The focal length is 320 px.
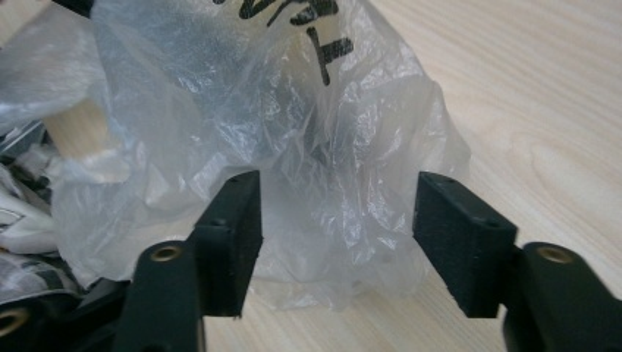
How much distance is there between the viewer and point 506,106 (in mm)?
215

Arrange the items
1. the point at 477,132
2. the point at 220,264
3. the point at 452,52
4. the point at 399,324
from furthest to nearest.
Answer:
the point at 452,52, the point at 477,132, the point at 399,324, the point at 220,264

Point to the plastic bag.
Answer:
[294, 147]

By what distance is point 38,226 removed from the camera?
257mm

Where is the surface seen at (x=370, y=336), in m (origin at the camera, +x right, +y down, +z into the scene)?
(0.036, 0.094, 0.186)

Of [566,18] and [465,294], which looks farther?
[566,18]

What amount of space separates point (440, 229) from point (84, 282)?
283 mm

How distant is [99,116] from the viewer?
0.285 m

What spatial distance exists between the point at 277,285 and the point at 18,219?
22.5 cm

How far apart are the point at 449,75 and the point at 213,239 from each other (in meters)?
0.220

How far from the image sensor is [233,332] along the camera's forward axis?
201mm

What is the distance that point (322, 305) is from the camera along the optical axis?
19.6cm

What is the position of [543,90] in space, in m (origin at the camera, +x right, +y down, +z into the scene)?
(0.158, -0.059, 0.213)

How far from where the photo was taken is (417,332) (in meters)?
0.182

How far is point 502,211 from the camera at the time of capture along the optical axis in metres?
0.194

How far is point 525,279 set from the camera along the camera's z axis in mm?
64

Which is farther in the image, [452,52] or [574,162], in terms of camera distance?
[452,52]

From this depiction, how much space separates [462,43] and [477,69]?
0.025 meters
